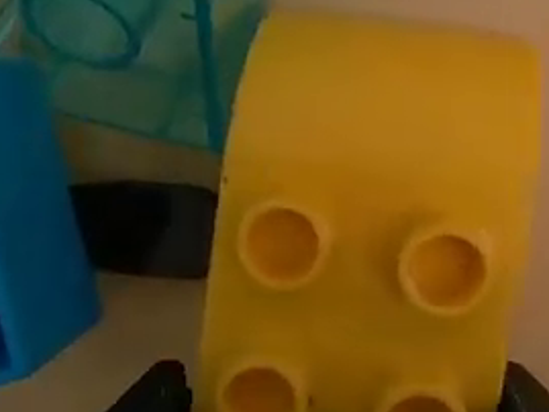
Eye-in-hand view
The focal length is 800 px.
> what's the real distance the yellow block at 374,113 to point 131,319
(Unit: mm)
46 millimetres.
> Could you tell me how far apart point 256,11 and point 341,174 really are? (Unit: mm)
25 millimetres.
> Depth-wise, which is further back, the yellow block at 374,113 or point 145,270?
Point 145,270.
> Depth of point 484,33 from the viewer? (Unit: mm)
92 millimetres.
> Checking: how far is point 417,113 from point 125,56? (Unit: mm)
33 millimetres.
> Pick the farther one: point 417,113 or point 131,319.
Point 131,319.
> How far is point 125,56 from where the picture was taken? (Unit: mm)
90 millimetres.
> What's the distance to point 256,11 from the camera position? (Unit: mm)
93 millimetres.
